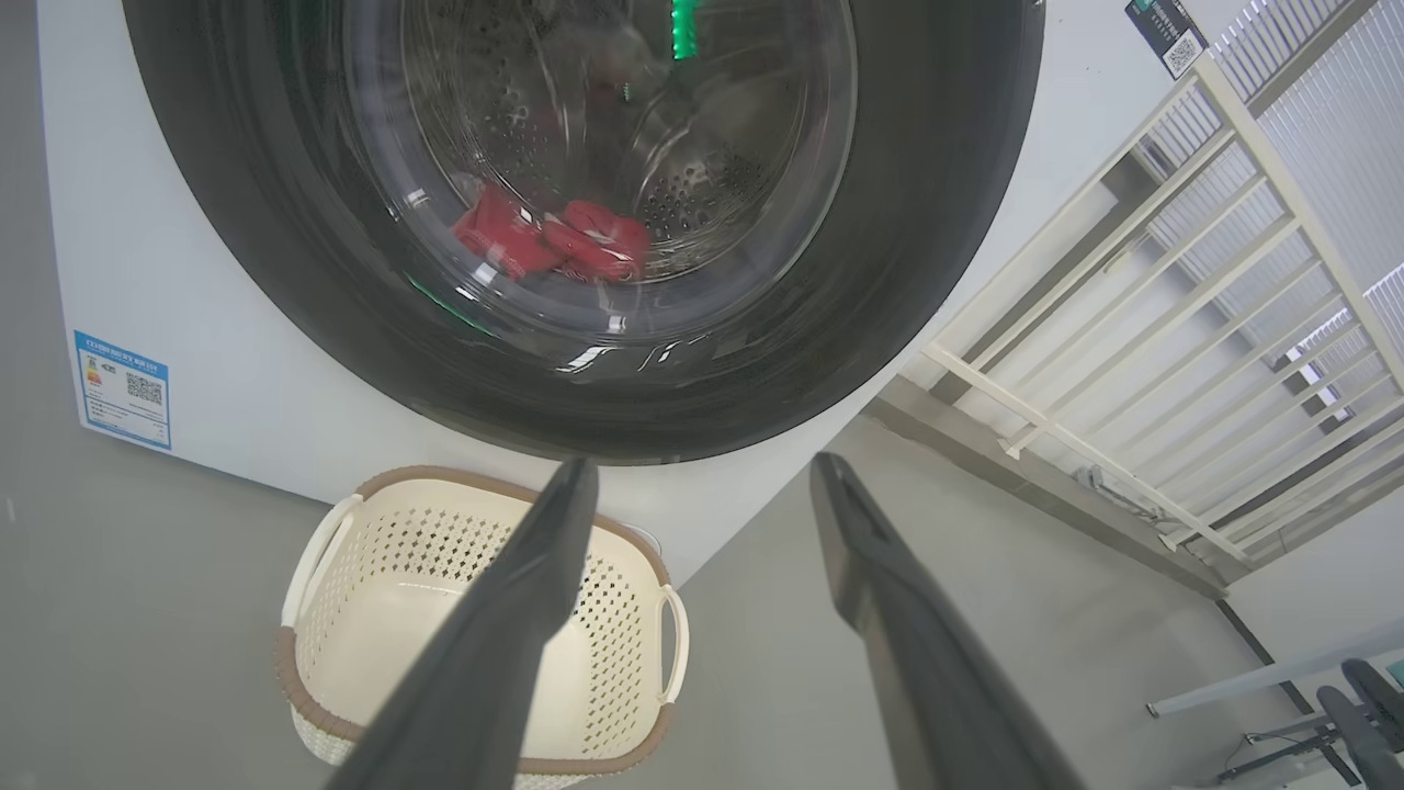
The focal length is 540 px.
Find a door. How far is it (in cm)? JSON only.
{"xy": [909, 273], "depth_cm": 34.8}
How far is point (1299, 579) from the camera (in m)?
2.09
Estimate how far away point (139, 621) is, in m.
0.40
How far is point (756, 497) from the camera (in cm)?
55.0
